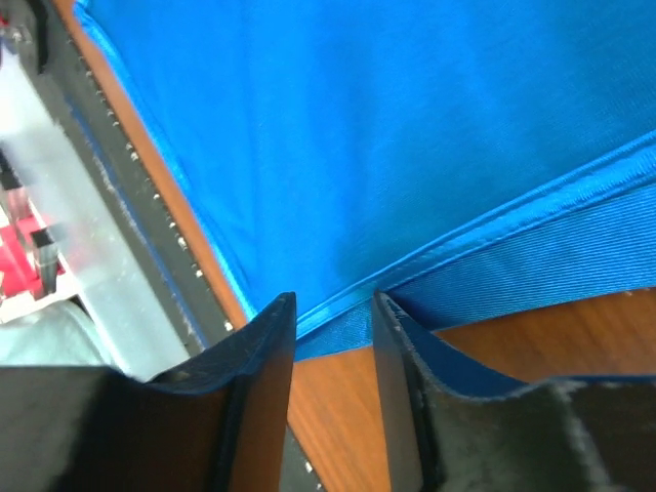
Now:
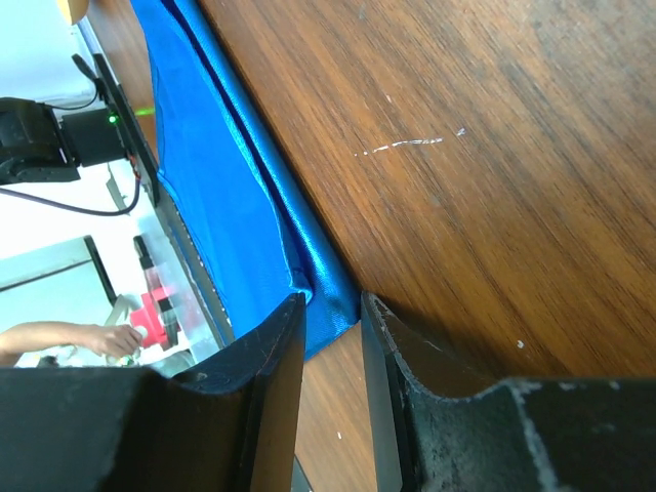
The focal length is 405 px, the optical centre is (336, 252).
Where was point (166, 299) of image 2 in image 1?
[43, 232]
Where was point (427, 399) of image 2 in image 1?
on the gripper
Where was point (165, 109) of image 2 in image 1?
out of view
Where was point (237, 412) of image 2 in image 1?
on the gripper
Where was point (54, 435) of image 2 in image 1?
on the gripper
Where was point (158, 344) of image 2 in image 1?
[28, 293]
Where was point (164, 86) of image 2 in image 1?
out of view
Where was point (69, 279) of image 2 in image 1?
out of view
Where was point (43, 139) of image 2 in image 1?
out of view
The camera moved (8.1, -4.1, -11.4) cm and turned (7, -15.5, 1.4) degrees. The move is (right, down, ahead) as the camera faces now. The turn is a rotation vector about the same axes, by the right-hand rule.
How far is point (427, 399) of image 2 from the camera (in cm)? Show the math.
Same point in image 1: it moves with the camera, so can't triangulate
Estimated depth ≈ 4.3 cm
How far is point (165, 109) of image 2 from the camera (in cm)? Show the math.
Same point in image 1: out of view, so can't triangulate
Estimated depth ≈ 29.1 cm
